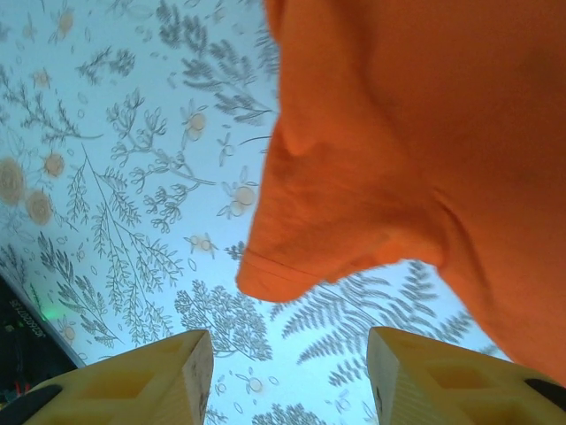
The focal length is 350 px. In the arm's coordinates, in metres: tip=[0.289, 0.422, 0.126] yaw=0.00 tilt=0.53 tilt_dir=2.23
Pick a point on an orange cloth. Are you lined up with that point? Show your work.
Orange cloth: at (417, 146)
Where the gripper would land: (350, 272)
Offset right in the image ≈ 0.034 m
Offset up in the image ≈ 0.065 m
Image right, in the arm's axes = (cos(yaw), sin(yaw)) = (cos(0.00), sin(0.00)) = (1.000, 0.000)
Image up, in the arm's axes = (-sin(yaw), cos(yaw)) = (0.000, 1.000)
Move = offset right × image right + offset up × image up = 0.034 × (1.000, 0.000) + 0.065 × (0.000, 1.000) = (0.034, 0.065) m
Goal = tip + move = (0.289, 0.422) + (0.034, 0.065) = (0.323, 0.487) m
Distance to move = √(0.034² + 0.065²) = 0.073 m
Lined up (within 0.02 m)? 0.073 ≥ 0.02, so no
